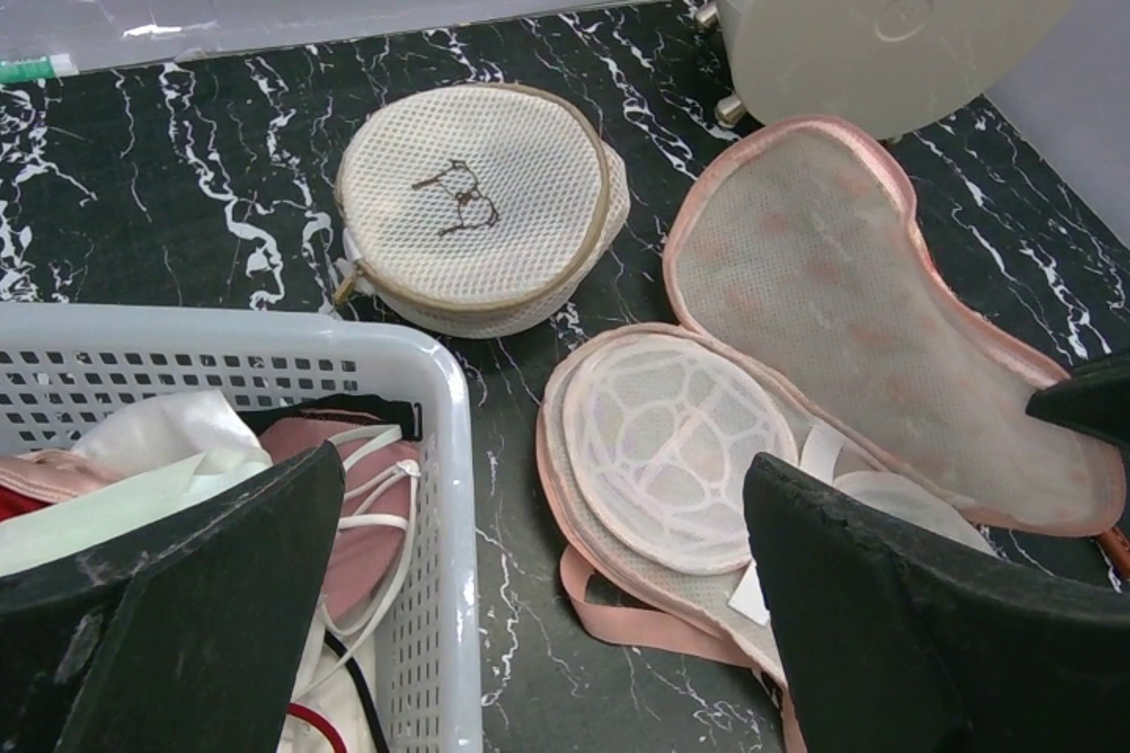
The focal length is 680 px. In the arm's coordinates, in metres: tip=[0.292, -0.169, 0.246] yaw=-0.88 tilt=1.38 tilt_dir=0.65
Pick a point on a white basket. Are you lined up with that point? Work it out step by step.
White basket: pixel (18, 372)
Spot straight below the gripper: (475, 593)
Error right in the picture ≈ -0.202 m
Error up in the picture ≈ 0.089 m
Picture right, in the arm's axes = (cos(yaw), sin(yaw)) = (cos(-0.88), sin(-0.88)) = (0.637, -0.771)
Picture up, in the arm's axes = (-sin(yaw), cos(yaw)) = (0.771, 0.637)
Move = error right × picture right + error up × picture up = -0.202 × (0.637, -0.771) + 0.089 × (0.771, 0.637) = (-0.060, 0.212) m
Target = tip + move = (0.292, -0.169) + (-0.060, 0.212) = (0.232, 0.043) m
Distance to move = √((-0.060)² + 0.212²) = 0.220 m
Lined up (within 0.02 m)? 0.220 ≥ 0.02, so no
